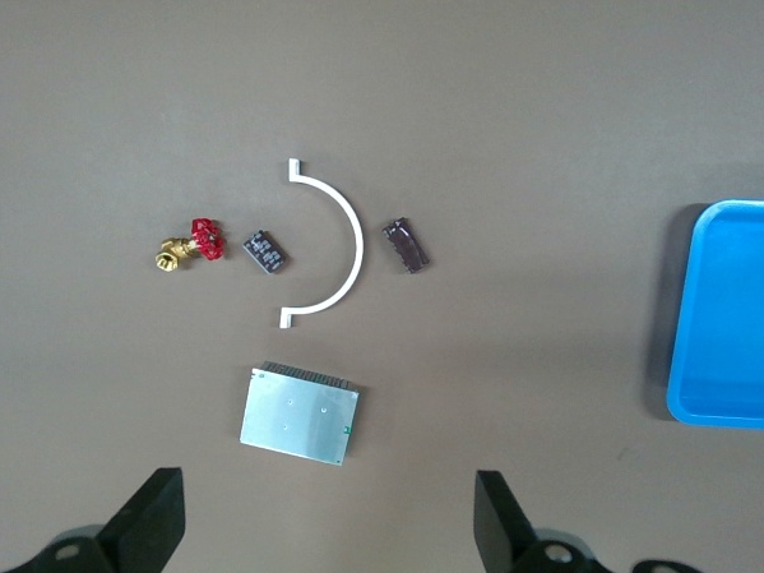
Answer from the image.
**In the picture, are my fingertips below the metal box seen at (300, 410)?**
Yes

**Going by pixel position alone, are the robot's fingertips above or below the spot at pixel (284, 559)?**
Above

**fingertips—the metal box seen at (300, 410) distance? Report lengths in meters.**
About 0.440 meters

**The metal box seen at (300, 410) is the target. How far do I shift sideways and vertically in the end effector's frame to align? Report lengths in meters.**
Left by 0.062 meters; down by 0.096 meters

